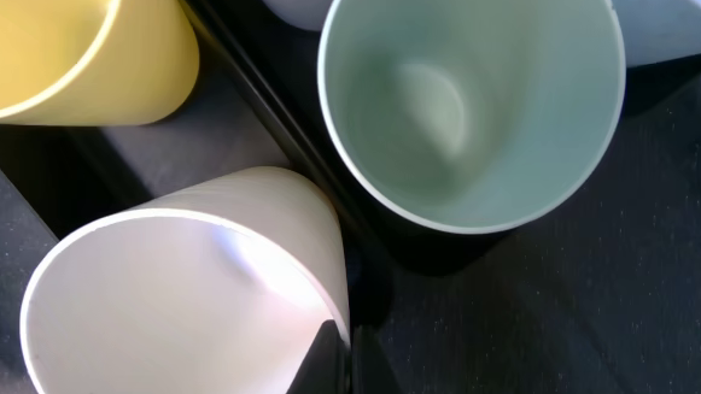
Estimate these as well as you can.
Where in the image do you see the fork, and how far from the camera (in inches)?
Not in frame
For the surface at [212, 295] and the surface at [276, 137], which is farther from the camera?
surface at [276, 137]
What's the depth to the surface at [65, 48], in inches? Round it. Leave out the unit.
6
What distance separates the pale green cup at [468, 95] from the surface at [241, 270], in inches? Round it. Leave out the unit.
4
